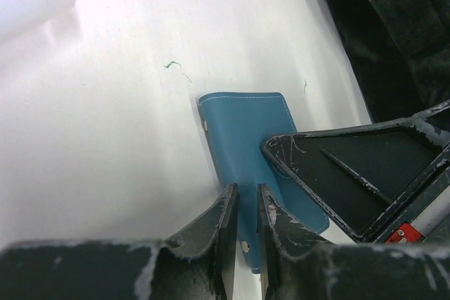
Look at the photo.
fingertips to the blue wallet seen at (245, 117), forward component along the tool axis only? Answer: Ignoring sideways offset, the blue wallet seen at (245, 117) is ahead of the fingertips along the gripper's pointing direction by 4.9 centimeters.
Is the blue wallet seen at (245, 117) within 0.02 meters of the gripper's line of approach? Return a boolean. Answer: True
